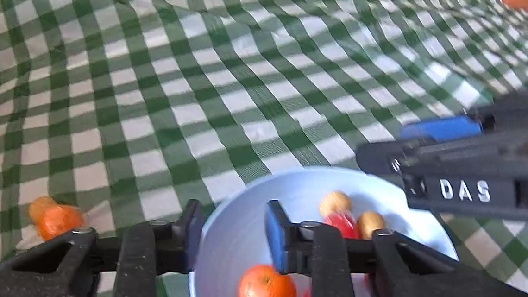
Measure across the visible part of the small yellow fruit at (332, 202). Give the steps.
True size ≈ 2.6 cm
Opposite edges: (319, 206), (350, 199)
Apparent size = √((350 − 319)² + (206 − 199)²) = 32 px
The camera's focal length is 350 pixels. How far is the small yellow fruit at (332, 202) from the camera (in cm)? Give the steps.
Depth = focal length × true size ÷ apparent size = 350 × 2.6 ÷ 32 = 28.4 cm
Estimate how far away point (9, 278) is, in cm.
6.1
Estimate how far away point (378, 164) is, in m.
0.17
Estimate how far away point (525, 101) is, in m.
0.14
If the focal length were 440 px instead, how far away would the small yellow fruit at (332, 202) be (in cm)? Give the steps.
Depth = focal length × true size ÷ apparent size = 440 × 2.6 ÷ 32 = 35.8 cm
